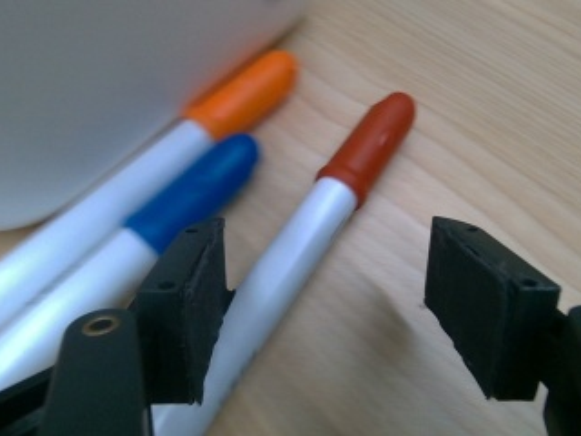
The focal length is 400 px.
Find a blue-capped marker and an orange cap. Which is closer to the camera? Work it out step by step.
Blue-capped marker: pixel (20, 353), depth ~ 9.2 cm
Orange cap: pixel (233, 106), depth ~ 12.9 cm
Compare the depths: 9.2 < 12.9
Answer: blue-capped marker
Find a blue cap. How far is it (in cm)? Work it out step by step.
Location: (207, 186)
Opposite edges: (143, 238), (256, 144)
Apparent span = sqrt((256 - 143)**2 + (238 - 144)**2) = 147 px
Physical span ~ 4.4 cm
Distance from the camera = focal length * physical span / apparent span = 400 * 4.4 / 147 = 12.0 cm
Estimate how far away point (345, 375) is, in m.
0.109
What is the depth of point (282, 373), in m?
0.108
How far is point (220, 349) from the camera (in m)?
0.093
